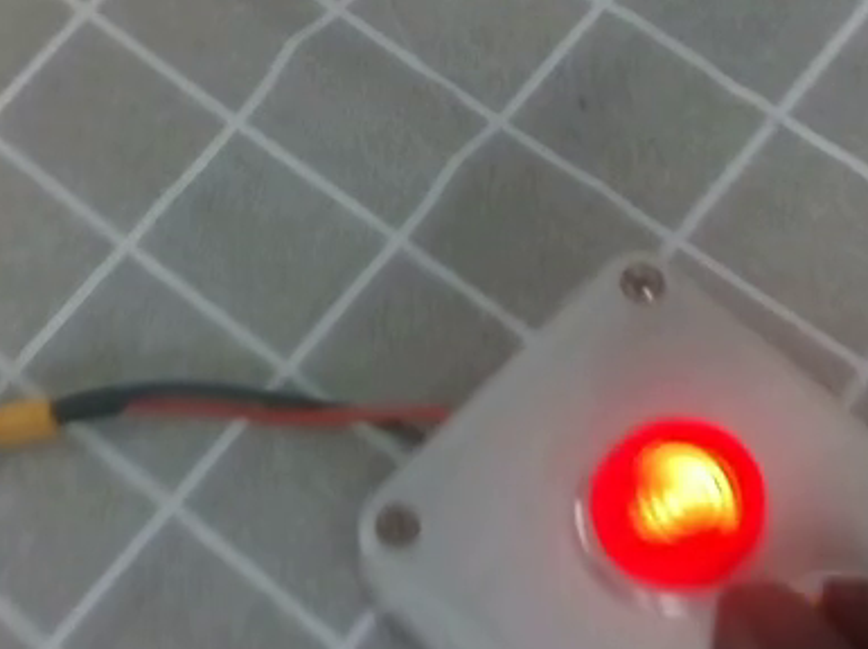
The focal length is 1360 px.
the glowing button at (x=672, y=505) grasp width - 2.8 centimeters
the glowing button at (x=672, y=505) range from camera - 20.9 centimeters
